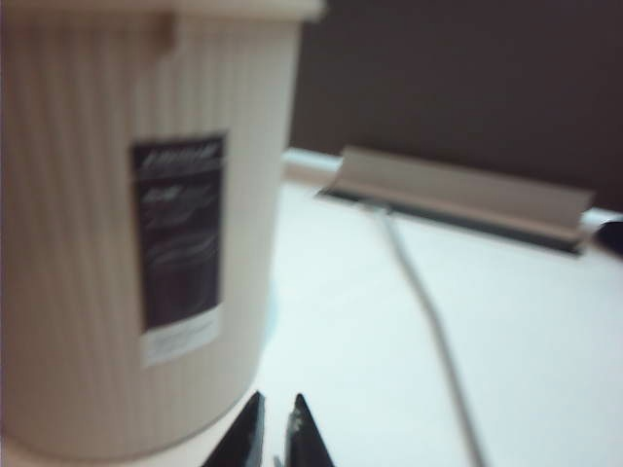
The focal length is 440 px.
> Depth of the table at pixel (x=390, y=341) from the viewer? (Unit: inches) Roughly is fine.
15 in or so.
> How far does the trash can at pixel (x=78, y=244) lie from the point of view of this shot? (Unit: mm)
I'd estimate 194 mm.
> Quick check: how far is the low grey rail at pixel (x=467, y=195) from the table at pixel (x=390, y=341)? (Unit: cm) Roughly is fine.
Looks like 37 cm.
